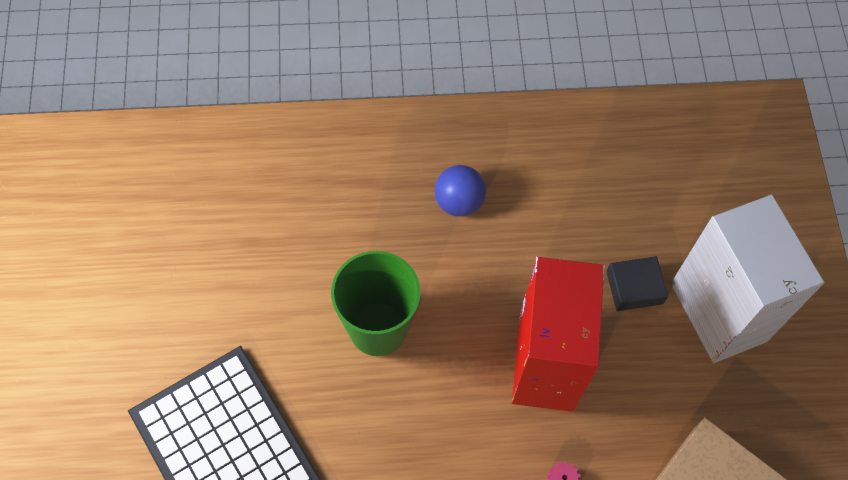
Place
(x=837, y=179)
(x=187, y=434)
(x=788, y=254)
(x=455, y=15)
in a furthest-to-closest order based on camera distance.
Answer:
1. (x=455, y=15)
2. (x=837, y=179)
3. (x=187, y=434)
4. (x=788, y=254)

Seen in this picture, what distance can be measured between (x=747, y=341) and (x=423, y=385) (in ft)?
1.096

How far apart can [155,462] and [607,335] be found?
1.582ft

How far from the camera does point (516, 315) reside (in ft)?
3.730

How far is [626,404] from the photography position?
109.9 centimetres

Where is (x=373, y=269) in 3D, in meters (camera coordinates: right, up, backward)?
(-0.051, -0.030, -1.072)

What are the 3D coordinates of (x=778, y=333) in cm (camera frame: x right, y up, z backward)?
(37.8, -10.0, -113.4)

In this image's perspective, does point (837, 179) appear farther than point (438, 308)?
Yes

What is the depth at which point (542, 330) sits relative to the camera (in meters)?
0.965

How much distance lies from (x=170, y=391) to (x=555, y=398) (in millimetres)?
389

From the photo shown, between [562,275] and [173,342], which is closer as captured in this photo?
[562,275]

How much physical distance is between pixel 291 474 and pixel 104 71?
1.240m

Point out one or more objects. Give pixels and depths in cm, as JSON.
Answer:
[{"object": "cup", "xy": [376, 300], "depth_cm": 112.9}]

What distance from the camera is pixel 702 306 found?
1094mm

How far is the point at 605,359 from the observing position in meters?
1.119

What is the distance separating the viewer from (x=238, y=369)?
3.572ft

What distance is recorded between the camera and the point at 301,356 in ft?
3.653

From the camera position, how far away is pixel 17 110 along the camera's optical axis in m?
2.005
